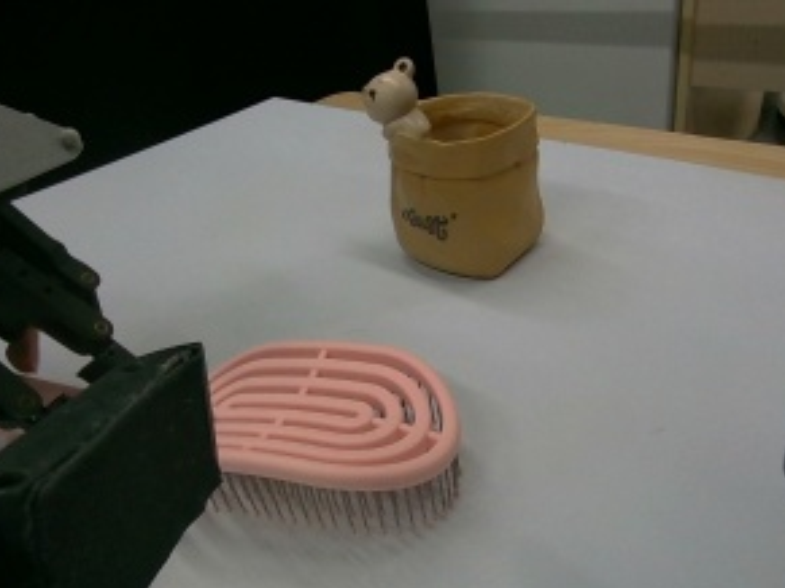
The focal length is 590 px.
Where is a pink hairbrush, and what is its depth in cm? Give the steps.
Position in the image: (335, 411)
Endpoints: (334, 343), (334, 524)
Apparent size = 524 − 343 = 181 px
Real size ≈ 6.6 cm
Depth = focal length × real size / apparent size = 590 × 6.6 / 181 = 21.5 cm
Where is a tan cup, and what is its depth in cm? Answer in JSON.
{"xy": [465, 168], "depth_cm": 27.5}
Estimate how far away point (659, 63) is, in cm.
137.3
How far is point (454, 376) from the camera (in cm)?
25.7
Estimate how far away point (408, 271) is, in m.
0.334
